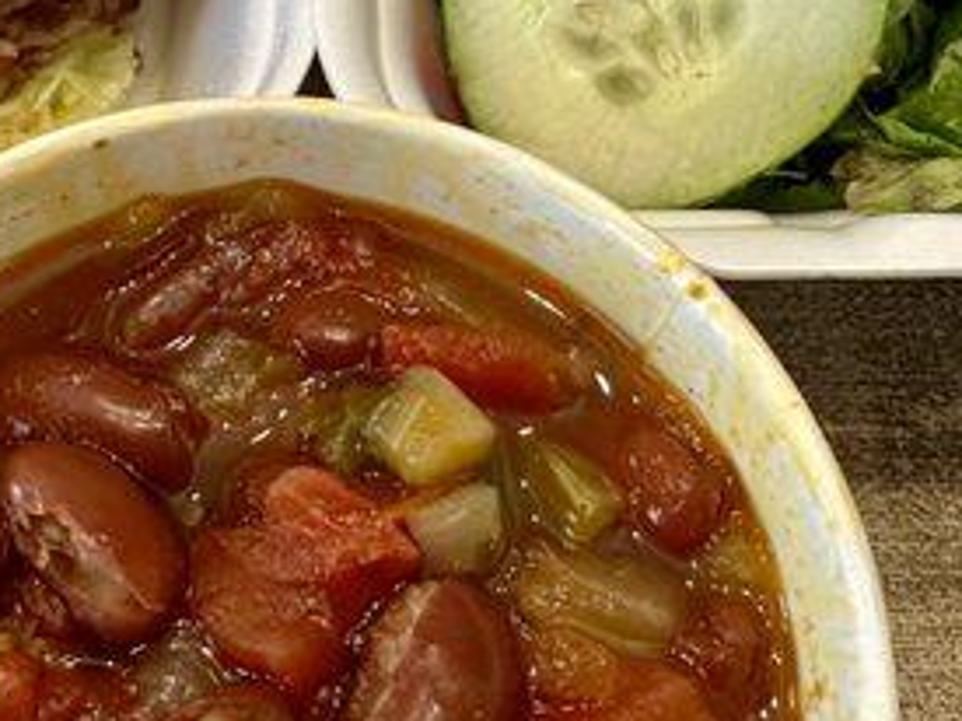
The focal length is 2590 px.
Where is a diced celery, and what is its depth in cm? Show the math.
Position in the image: (603, 596)
Edge pixels: (519, 575), (683, 614)
Size in pixels = sqrt((683 - 519)^2 + (614 - 575)^2) = 169 px
Actual size ≈ 1.4 cm
Distance = focal length * actual size / size in pixels = 2590 * 1.4 / 169 = 21.5 cm
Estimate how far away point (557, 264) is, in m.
0.233
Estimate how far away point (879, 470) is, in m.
0.293
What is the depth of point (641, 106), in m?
0.293
